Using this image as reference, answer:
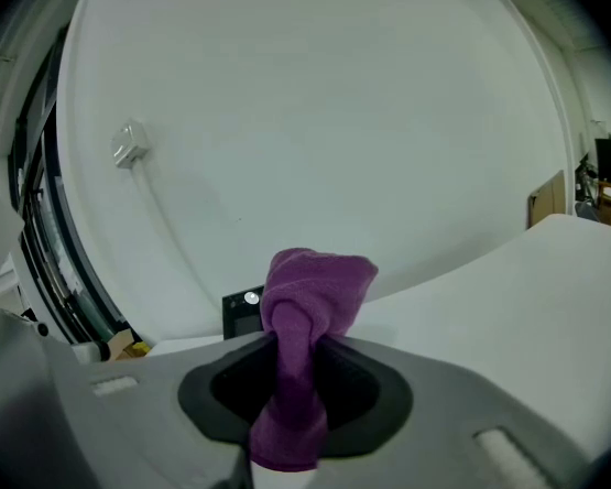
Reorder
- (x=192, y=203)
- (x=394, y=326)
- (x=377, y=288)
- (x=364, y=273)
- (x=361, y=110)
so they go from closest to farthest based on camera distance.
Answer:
(x=364, y=273) → (x=394, y=326) → (x=361, y=110) → (x=192, y=203) → (x=377, y=288)

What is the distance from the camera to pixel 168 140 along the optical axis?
25.2 cm

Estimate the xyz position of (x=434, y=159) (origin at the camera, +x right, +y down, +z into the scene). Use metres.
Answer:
(0.277, -0.184, 0.292)

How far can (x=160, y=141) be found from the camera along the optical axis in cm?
25.0

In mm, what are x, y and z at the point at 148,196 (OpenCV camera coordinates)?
(-355, -115, 280)

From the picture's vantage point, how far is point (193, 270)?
1.094 ft

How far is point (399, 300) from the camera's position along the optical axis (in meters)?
0.234

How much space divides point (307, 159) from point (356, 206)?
12.6cm

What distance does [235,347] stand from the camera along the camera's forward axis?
73 mm

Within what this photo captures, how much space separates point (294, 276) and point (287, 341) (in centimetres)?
4.1

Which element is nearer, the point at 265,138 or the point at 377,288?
the point at 265,138

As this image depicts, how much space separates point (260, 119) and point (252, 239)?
229mm

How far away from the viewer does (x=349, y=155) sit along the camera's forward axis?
0.286 metres

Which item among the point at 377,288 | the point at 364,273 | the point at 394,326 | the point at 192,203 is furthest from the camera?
the point at 377,288

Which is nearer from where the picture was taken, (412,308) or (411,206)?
(412,308)

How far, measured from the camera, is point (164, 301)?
34.7 cm

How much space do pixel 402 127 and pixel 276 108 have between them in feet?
0.799

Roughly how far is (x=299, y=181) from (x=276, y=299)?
0.806 ft

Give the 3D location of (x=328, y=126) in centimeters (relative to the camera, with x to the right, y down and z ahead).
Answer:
(4.5, -21.5, 26.9)

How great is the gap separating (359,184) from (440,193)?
0.200 m

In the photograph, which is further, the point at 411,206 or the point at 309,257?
the point at 411,206

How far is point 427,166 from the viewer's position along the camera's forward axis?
11.67 inches

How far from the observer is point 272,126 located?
0.864 ft
